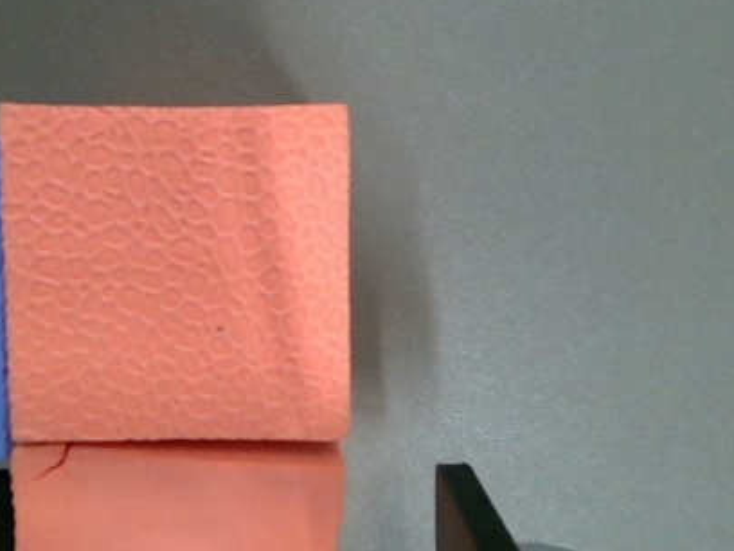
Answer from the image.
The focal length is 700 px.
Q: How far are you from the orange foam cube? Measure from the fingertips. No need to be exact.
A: 68 millimeters.
